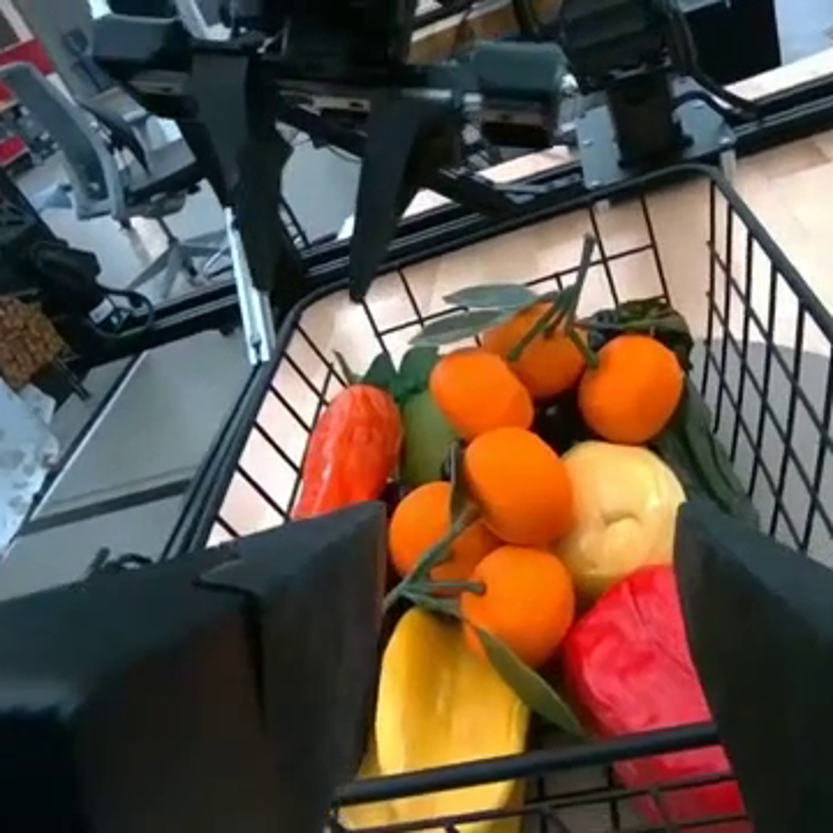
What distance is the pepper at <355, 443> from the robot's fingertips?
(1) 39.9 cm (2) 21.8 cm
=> 2
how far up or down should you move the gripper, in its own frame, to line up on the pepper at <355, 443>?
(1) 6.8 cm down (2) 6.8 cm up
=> 1
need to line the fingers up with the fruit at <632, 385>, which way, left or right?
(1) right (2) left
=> 1
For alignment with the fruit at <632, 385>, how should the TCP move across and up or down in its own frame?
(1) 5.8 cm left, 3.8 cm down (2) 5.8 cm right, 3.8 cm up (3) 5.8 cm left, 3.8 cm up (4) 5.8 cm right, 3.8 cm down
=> 4
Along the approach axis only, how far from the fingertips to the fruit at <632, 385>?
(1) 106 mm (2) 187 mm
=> 2
